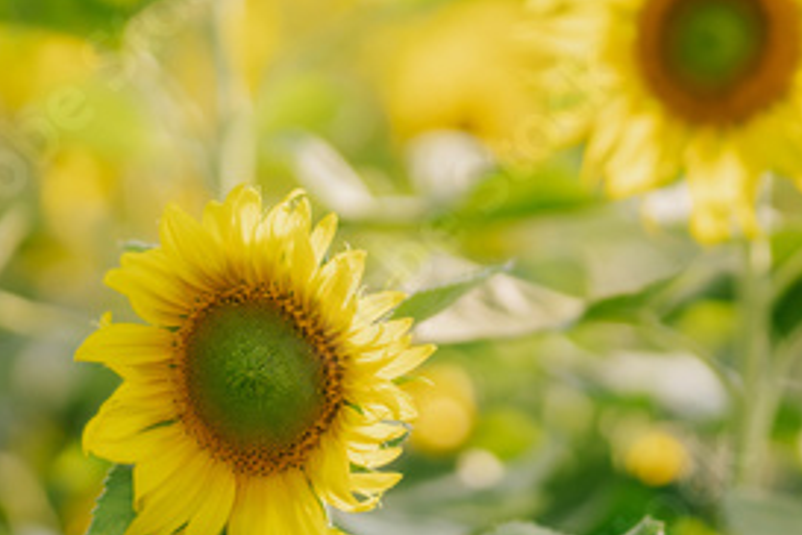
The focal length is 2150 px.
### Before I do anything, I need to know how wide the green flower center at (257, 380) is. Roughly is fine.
6 centimetres

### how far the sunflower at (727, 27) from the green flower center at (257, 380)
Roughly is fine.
29 centimetres

